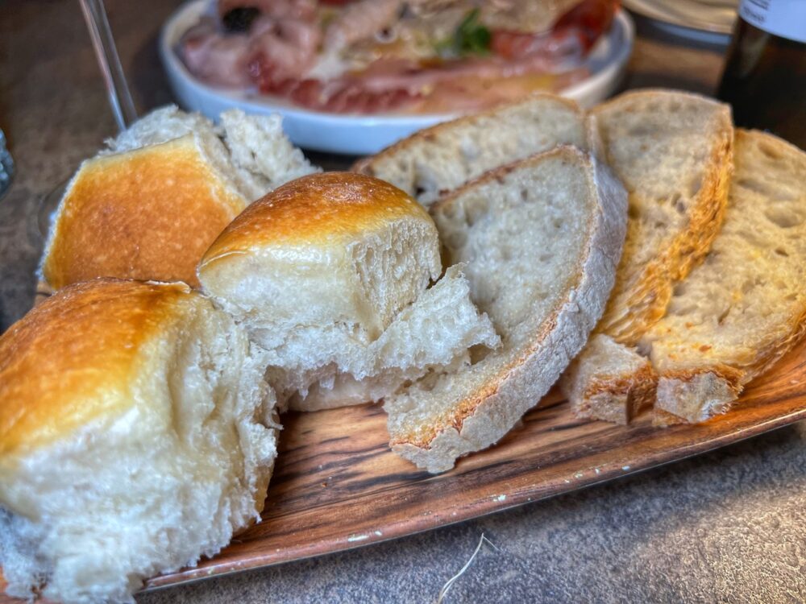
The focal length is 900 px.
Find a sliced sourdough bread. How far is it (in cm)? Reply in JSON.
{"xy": [657, 230], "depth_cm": 26.3}
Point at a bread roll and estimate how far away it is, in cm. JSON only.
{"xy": [343, 288], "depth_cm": 22.1}
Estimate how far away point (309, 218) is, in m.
0.223
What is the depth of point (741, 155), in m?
0.292
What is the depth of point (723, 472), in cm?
24.1
